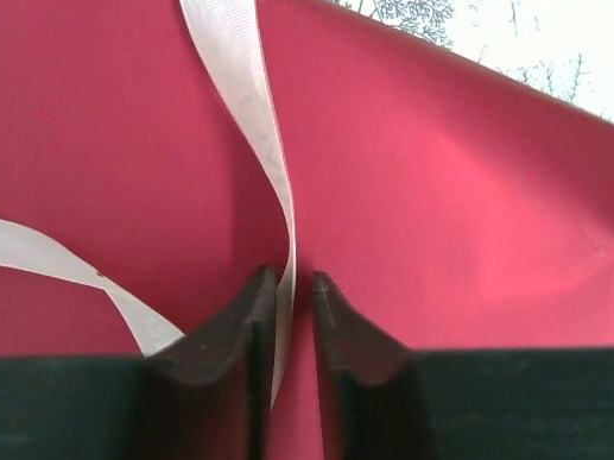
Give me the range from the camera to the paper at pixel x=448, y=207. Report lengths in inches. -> It's roughly 6.3 inches from the lens.
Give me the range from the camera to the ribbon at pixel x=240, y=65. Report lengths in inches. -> It's roughly 5.5 inches from the lens.
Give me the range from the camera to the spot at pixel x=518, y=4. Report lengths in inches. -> It's roughly 7.5 inches from the lens.
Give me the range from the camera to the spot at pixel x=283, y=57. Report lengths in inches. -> It's roughly 5.8 inches from the lens.
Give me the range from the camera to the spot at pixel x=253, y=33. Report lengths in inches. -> It's roughly 5.5 inches from the lens.
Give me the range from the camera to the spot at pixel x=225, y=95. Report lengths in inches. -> It's roughly 5.6 inches from the lens.
